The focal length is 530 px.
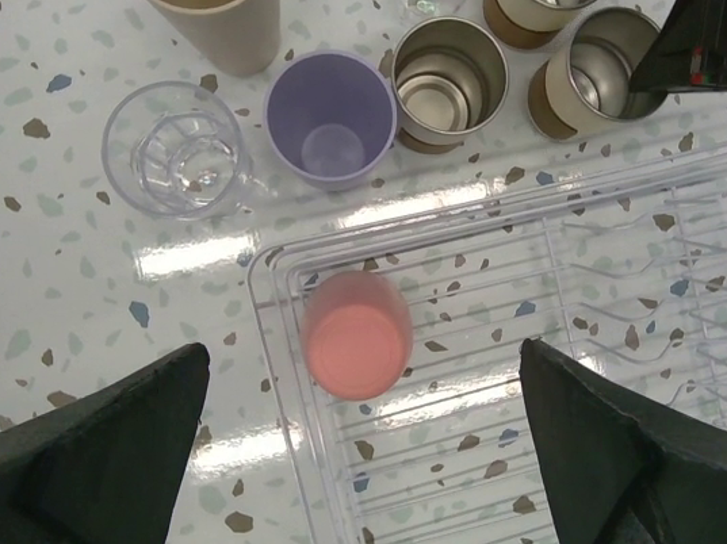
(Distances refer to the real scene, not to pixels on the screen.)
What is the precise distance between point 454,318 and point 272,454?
0.174 meters

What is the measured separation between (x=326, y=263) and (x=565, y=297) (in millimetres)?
194

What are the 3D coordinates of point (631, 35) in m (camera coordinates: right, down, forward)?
(0.186, -0.164, 0.351)

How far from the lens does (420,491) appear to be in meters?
0.414

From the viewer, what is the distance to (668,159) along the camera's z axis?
423 mm

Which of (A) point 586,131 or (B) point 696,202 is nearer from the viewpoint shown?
(A) point 586,131

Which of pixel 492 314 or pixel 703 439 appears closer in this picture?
pixel 703 439

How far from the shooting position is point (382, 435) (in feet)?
1.355

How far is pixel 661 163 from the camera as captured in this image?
423 mm

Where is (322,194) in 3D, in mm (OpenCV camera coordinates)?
(-31, -61, 412)

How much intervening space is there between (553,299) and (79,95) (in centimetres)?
40.0

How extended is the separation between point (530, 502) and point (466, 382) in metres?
0.111

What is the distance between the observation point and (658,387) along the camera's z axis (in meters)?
0.422

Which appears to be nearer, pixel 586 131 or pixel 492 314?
pixel 586 131

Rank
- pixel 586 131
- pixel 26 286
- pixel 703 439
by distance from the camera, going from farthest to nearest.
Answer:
pixel 26 286
pixel 586 131
pixel 703 439

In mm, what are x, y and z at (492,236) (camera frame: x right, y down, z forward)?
(103, -29, 417)

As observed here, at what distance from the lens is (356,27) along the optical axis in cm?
41.4

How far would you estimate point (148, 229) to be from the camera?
1.337 feet

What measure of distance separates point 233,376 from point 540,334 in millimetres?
243

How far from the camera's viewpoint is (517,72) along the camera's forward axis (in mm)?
418

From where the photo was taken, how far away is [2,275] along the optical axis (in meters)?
0.403

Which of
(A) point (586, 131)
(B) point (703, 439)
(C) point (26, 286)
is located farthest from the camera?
(C) point (26, 286)

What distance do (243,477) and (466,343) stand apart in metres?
0.200
